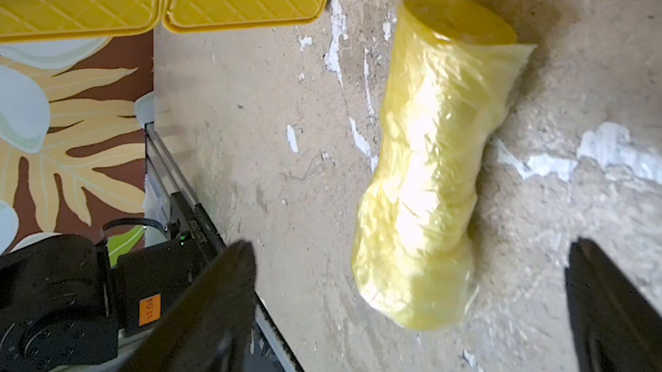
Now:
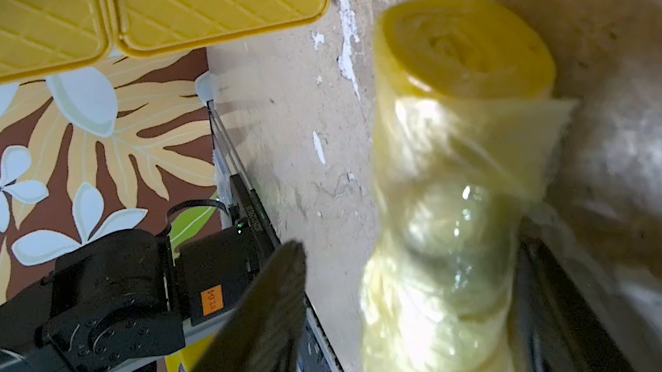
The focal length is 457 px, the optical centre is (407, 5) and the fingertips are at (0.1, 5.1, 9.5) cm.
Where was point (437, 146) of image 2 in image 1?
[452, 76]
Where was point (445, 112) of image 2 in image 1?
[460, 52]
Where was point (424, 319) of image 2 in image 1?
[421, 212]
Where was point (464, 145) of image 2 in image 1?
[469, 74]
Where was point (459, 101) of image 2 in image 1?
[468, 46]
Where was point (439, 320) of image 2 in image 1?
[433, 209]
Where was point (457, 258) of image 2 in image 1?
[449, 161]
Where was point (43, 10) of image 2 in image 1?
out of view
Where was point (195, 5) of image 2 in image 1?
out of view
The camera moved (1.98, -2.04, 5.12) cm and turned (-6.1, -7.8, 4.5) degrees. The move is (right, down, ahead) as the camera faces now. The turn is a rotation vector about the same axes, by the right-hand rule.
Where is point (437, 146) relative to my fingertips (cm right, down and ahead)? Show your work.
In image 1: (452, 76)
Lens distortion: small
Without the rotation = (452, 76) rotated by (6.1, 7.8, -4.5) degrees = (519, 22)
Disparity in y = 22 - 146 = -124 px
Pixels from centre = 22 - 5 = 17 px
Depth = (focal length · move down - pixels from centre · move ahead) / disparity = (457 · (-2.04) - 17 · 5.12) / (-124) = (-932.28 - 87.04) / (-124) = -1019.32 / (-124) = 8.2 cm
Right of the camera = (x - centre x) · depth / focal length = (437 - 407) · 8.2 / 457 = 0.5 cm
Down from the camera = (y - centre y) · depth / focal length = (146 - 5) · 8.2 / 457 = 2.5 cm
From the fingertips = (right, down, depth) - fingertips = (0.5, 2.5, 8.2) - (0.1, 5.1, 9.5) = (0.4, -2.6, -1.3) cm
Between the fingers? no
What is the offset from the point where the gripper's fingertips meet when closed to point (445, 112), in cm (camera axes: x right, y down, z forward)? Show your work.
In image 1: (460, 52)
Lens distortion: small
Without the rotation = (460, 52) rotated by (6.1, 7.8, -4.5) degrees = (526, -3)
Disparity in y = -3 - 112 = -115 px
Pixels from centre = -3 - 5 = -8 px
Depth = (focal length · move down - pixels from centre · move ahead) / disparity = (457 · (-2.04) - (-8) · 5.12) / (-115) = (-932.28 - (-40.96)) / (-115) = -891.32 / (-115) = 7.8 cm
Right of the camera = (x - centre x) · depth / focal length = (445 - 407) · 7.8 / 457 = 0.6 cm
Down from the camera = (y - centre y) · depth / focal length = (112 - 5) · 7.8 / 457 = 1.8 cm
From the fingertips = (right, down, depth) - fingertips = (0.6, 1.8, 7.8) - (0.1, 5.1, 9.5) = (0.5, -3.3, -1.7) cm
Between the fingers? no
